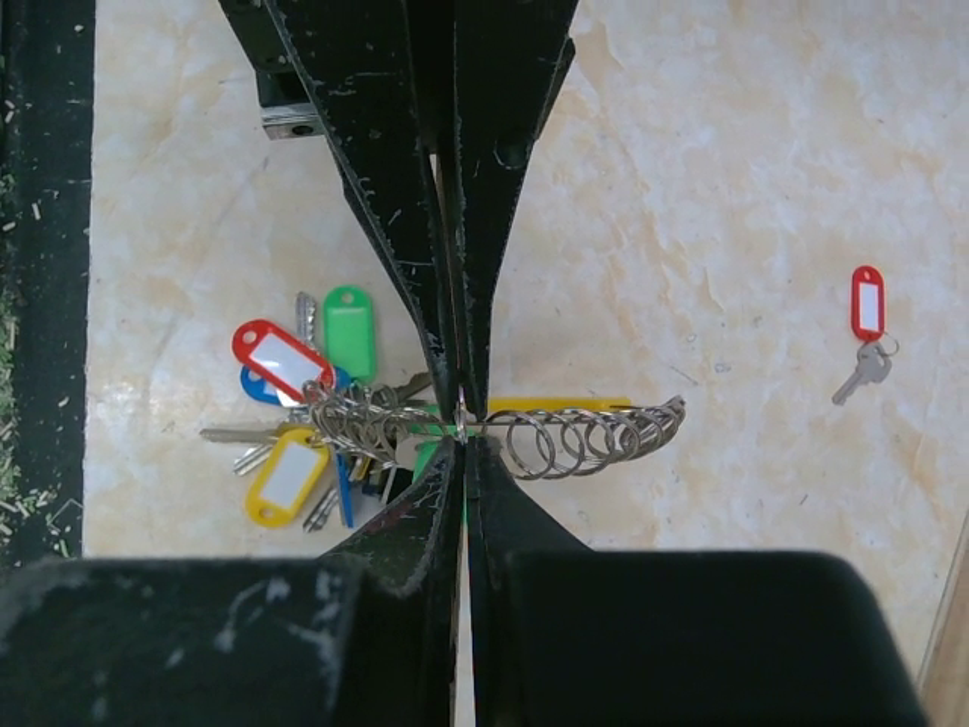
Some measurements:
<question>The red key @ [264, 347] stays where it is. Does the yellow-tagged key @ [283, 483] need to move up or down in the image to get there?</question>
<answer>up</answer>
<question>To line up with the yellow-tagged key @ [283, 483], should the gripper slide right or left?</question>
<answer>left</answer>
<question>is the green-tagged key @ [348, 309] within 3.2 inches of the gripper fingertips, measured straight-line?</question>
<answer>nope</answer>
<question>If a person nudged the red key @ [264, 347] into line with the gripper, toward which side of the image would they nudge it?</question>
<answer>right</answer>
